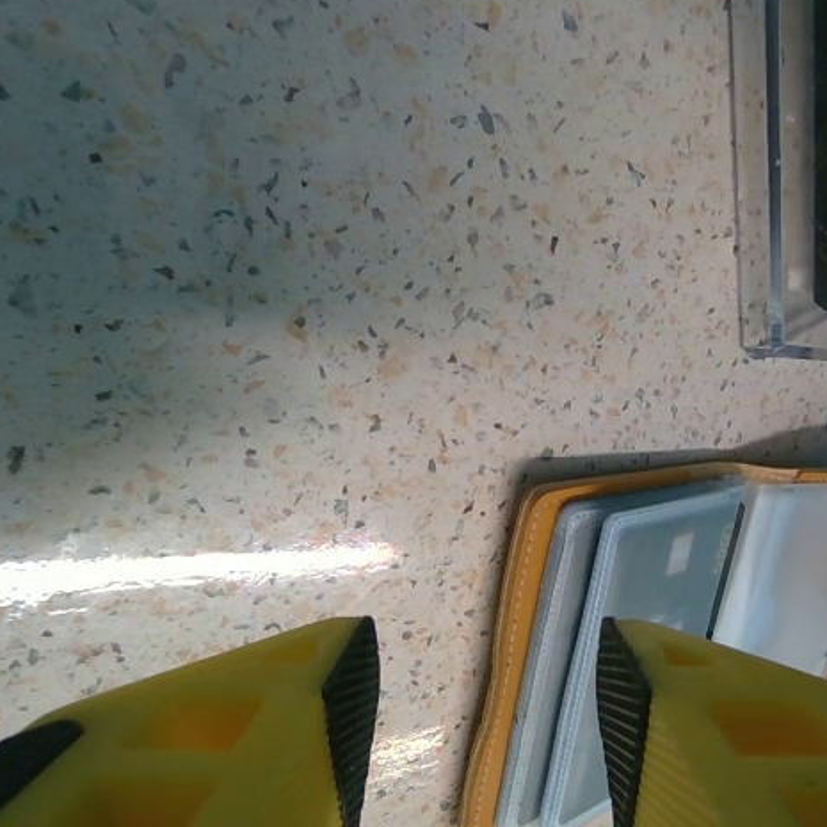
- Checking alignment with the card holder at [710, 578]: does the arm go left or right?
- right
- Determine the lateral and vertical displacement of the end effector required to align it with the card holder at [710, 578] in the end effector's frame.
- 6 centimeters right; 6 centimeters down
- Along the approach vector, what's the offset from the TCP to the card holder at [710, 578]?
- approx. 8 centimeters
